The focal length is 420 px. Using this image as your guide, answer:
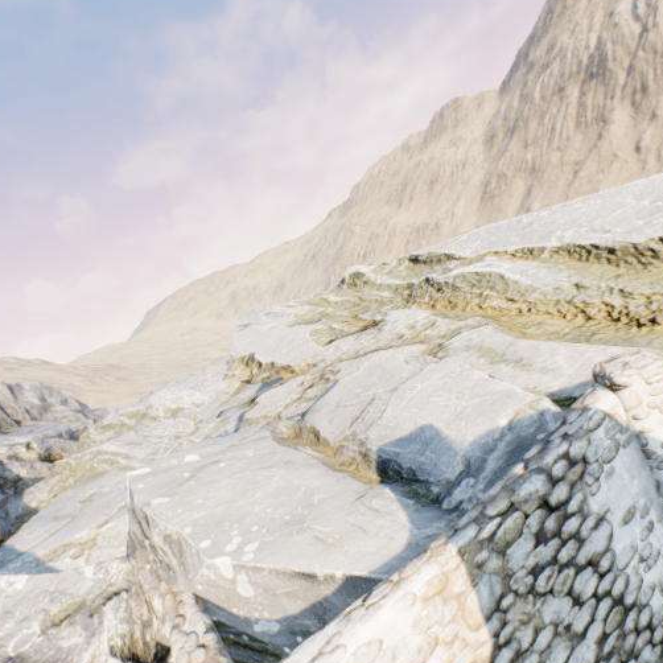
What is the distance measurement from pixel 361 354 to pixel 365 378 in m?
3.20

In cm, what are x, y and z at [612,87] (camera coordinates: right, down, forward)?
(2953, -2562, 4268)

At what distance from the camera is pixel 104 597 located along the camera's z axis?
6.33 metres

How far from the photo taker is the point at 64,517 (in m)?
11.3

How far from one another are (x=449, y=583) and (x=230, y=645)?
12.9 feet

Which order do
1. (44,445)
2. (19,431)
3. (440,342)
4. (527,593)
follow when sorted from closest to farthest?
(527,593) → (440,342) → (44,445) → (19,431)

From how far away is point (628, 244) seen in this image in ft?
31.2

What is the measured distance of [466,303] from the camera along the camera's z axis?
37.5 feet

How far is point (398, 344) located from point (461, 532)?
22.4 feet

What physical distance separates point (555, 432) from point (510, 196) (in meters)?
53.5

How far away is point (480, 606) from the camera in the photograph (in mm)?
4077

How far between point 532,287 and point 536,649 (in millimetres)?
7991

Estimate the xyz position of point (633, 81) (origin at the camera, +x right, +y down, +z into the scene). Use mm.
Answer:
(29933, -24810, 40159)

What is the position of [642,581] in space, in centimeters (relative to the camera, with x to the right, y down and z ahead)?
(373, 299, 503)

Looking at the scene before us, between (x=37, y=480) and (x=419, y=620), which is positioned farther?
(x=37, y=480)

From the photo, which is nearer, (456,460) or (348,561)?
(348,561)

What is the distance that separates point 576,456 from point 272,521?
3969mm

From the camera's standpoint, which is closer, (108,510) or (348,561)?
(348,561)

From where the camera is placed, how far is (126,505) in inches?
384

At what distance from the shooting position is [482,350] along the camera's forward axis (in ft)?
29.1

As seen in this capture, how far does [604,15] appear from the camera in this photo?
4988cm

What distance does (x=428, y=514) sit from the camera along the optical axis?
18.0 feet

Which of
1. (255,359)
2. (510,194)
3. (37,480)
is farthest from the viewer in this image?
(510,194)
